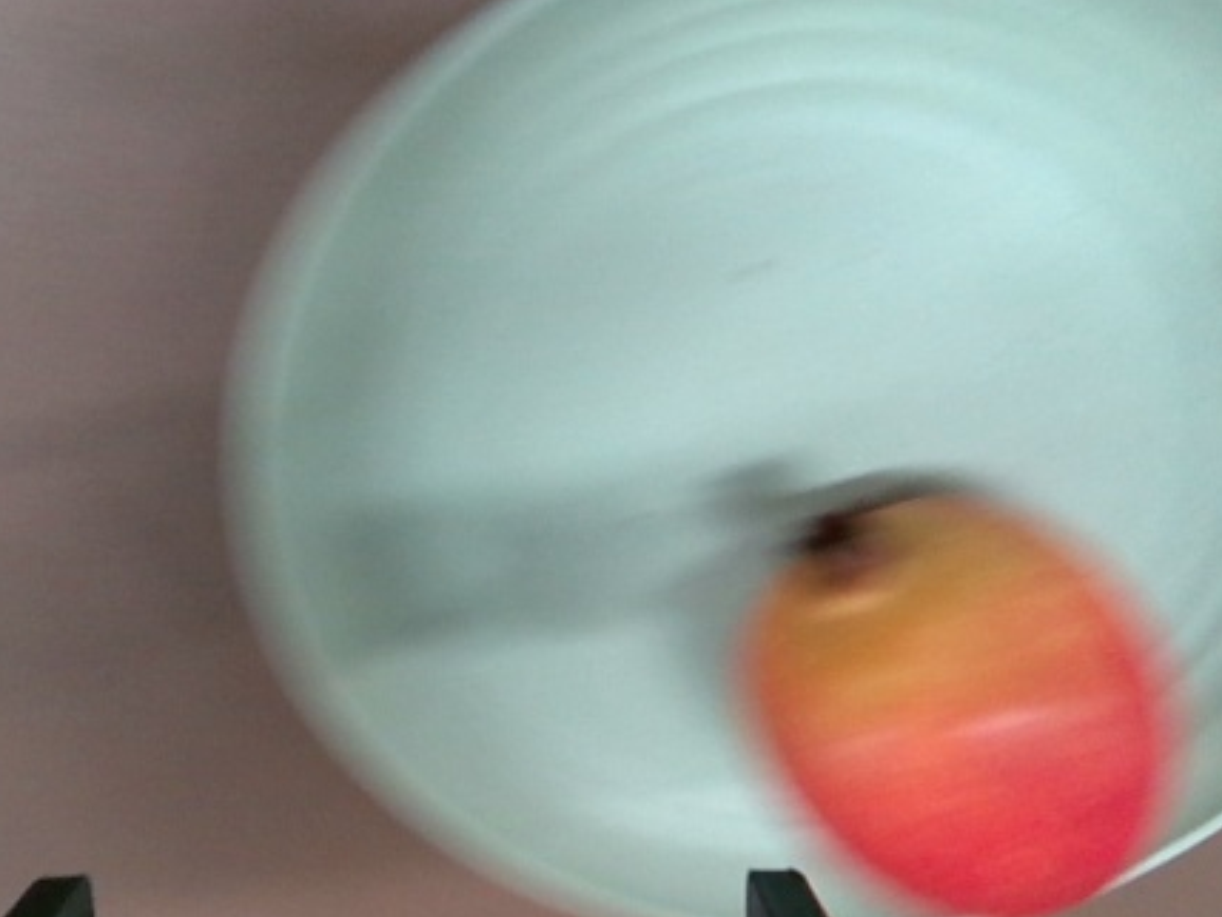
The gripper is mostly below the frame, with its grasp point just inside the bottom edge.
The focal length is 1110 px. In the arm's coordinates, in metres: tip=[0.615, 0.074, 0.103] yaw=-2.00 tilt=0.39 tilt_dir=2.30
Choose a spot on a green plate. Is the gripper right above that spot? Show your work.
Green plate: pixel (801, 177)
Going straight down, the gripper lands at: (508, 568)
Error right in the image ≈ 0.054 m
Error up in the image ≈ 0.086 m
Image right, in the arm's axes = (cos(yaw), sin(yaw)) = (cos(-2.00), sin(-2.00)) = (-0.416, -0.909)
Image up, in the arm's axes = (-sin(yaw), cos(yaw)) = (0.909, -0.416)
Move = error right × image right + error up × image up = 0.054 × (-0.416, -0.909) + 0.086 × (0.909, -0.416) = (0.056, -0.085) m
New position = tip + move = (0.615, 0.074) + (0.056, -0.085) = (0.671, -0.011) m
Distance to move = √(0.056² + (-0.085)²) = 0.102 m
Lined up (within 0.02 m)? 0.102 ≥ 0.02, so no
